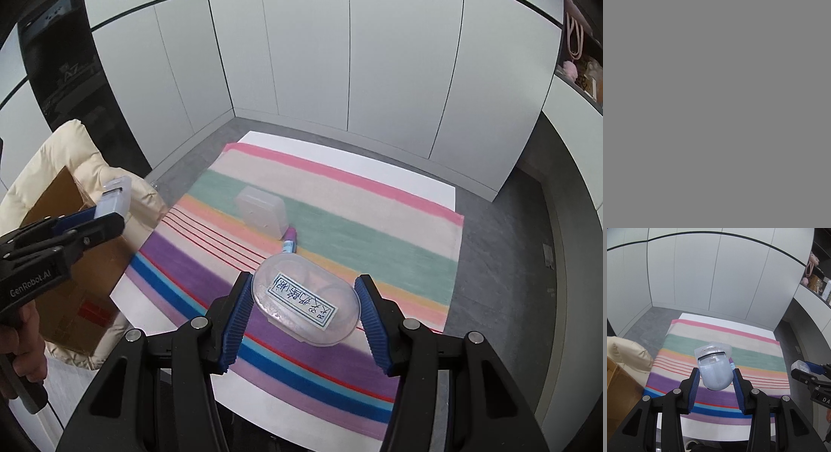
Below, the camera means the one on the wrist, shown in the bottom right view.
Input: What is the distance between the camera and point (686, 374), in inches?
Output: Approximately 13.0 in.
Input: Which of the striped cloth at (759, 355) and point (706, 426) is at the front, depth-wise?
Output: I'd say point (706, 426).
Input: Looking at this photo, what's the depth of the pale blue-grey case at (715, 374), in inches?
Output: 4.4 in or so.
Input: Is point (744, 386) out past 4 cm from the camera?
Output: yes
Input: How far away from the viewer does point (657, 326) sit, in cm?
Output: 108.6 cm or so.
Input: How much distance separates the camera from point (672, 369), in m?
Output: It's about 0.331 m away.
